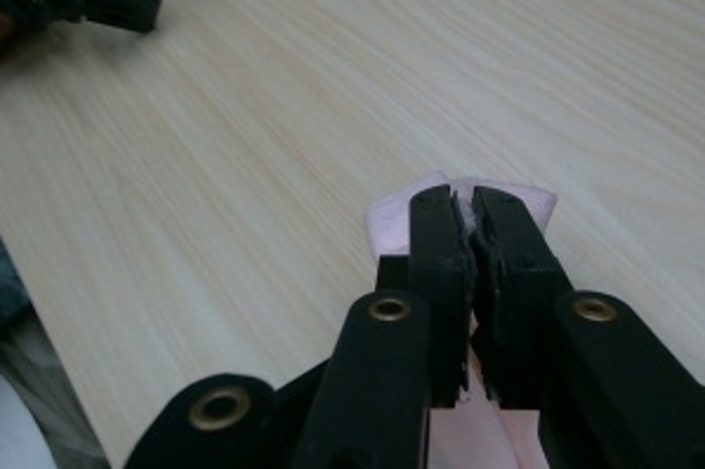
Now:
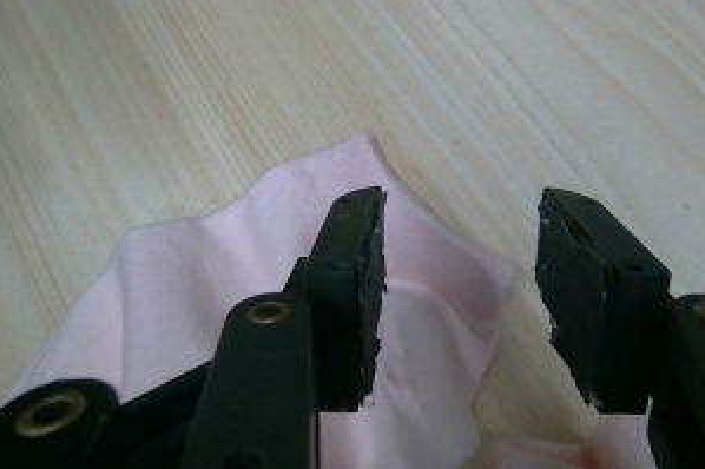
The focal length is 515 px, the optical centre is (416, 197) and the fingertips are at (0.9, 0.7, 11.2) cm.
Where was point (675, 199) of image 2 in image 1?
[561, 162]
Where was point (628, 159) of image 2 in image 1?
[532, 147]
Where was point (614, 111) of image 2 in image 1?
[520, 123]
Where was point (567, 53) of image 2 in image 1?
[488, 96]
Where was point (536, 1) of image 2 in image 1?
[466, 71]
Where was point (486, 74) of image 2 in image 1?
[444, 115]
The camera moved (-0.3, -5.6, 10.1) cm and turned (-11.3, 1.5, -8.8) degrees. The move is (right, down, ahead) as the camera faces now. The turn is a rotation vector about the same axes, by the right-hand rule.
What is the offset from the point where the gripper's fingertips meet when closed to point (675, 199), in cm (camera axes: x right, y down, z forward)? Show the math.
Same point in image 1: (561, 162)
Lens distortion: small
With the camera's turn undone = (561, 162) rotated by (11.3, -1.5, 8.8) degrees = (562, 81)
Disparity in y = 81 - 199 = -118 px
Pixels from centre = 81 - 197 = -116 px
Depth = (focal length * move down - pixels from centre * move ahead) / disparity = (515 * (-5.6) - (-116) * 10.1) / (-118) = (-2884 - (-1171.6)) / (-118) = -1712.4 / (-118) = 14.5 cm
Right of the camera = (x - centre x) * depth / focal length = (675 - 416) * 14.5 / 515 = 7.3 cm
Down from the camera = (y - centre y) * depth / focal length = (199 - 197) * 14.5 / 515 = 0.1 cm
Offset = (right, down, depth) - fingertips = (7.3, 0.1, 14.5) - (0.9, 0.7, 11.2) = (6.4, -0.6, 3.3) cm
Between the fingers? no
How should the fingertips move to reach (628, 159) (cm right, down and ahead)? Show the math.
Same point in image 1: (532, 147)
Lens distortion: small
With the camera's turn undone = (532, 147) rotated by (11.3, -1.5, 8.8) degrees = (536, 60)
Disparity in y = 60 - 159 = -99 px
Pixels from centre = 60 - 197 = -137 px
Depth = (focal length * move down - pixels from centre * move ahead) / disparity = (515 * (-5.6) - (-137) * 10.1) / (-99) = (-2884 - (-1383.7)) / (-99) = -1500.3 / (-99) = 15.2 cm
Right of the camera = (x - centre x) * depth / focal length = (628 - 416) * 15.2 / 515 = 6.3 cm
Down from the camera = (y - centre y) * depth / focal length = (159 - 197) * 15.2 / 515 = -1.1 cm
Offset = (right, down, depth) - fingertips = (6.3, -1.1, 15.2) - (0.9, 0.7, 11.2) = (5.4, -1.8, 4.0) cm
Between the fingers? no
